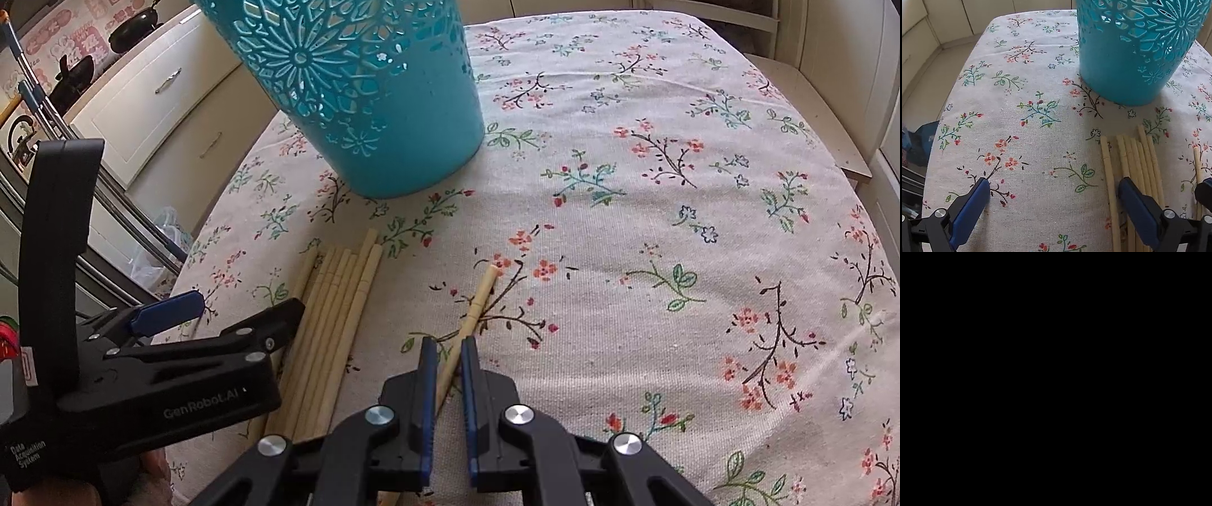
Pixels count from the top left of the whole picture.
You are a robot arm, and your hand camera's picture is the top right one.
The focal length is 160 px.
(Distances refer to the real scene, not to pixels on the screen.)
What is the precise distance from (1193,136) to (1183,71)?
0.401 ft

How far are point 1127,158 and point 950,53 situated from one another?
1438 millimetres

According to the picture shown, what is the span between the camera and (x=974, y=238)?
0.291ft

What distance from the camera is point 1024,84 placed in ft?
0.555

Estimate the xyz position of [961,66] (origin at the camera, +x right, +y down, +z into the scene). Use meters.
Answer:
(-0.628, -0.401, 0.901)

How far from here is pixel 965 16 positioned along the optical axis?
84.1 centimetres

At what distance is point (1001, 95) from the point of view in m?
0.160

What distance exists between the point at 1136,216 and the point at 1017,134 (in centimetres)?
11.1

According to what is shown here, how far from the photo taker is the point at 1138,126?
0.139 metres

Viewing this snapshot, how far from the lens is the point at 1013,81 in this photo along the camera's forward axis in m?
0.170

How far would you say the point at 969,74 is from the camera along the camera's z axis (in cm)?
18.2

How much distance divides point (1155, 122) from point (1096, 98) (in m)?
0.065

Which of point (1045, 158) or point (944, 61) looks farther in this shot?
point (944, 61)

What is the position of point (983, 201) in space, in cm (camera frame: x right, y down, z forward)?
(-5.0, 5.1, 9.6)

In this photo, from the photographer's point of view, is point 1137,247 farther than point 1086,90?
No

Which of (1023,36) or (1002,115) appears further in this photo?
(1023,36)

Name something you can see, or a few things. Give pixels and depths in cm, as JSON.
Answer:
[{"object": "teal cut-out basket", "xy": [1133, 40], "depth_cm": 9.0}]

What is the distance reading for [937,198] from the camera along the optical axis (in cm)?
10.2
